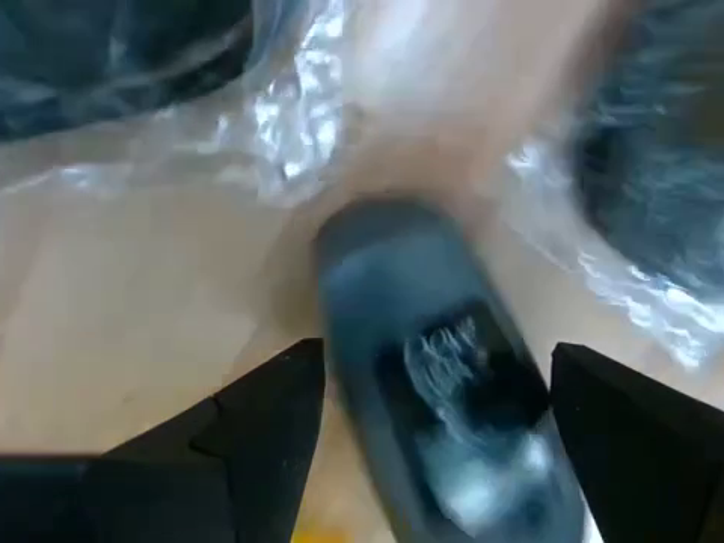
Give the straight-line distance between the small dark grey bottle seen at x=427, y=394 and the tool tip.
about 1.7cm
